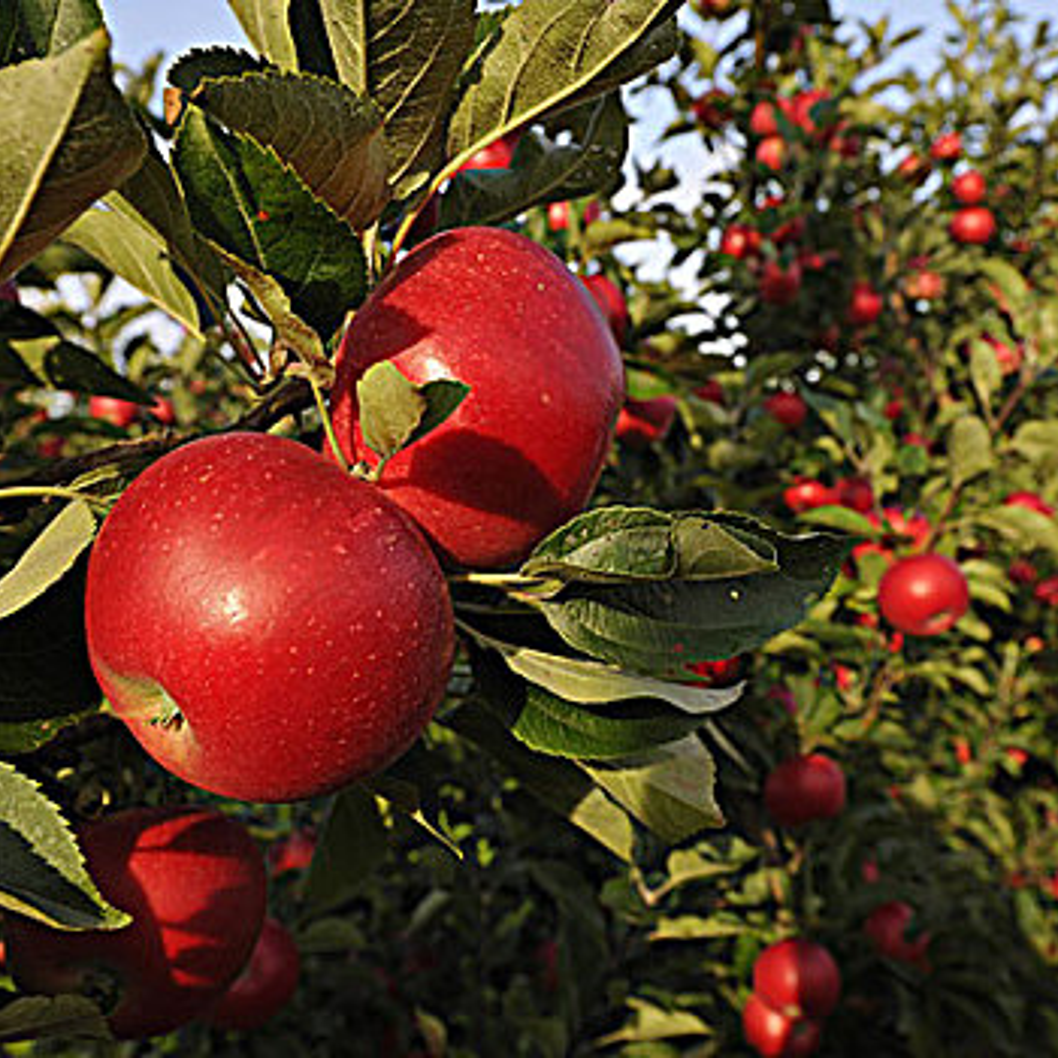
Q: How wide is the apple at (267, 621) where the fingers would close on it (metres)? Just the number.
A: 0.072
Q: So how far away from us is the apple at (267, 621) in this picture (metres)? Just the number.
A: 0.242
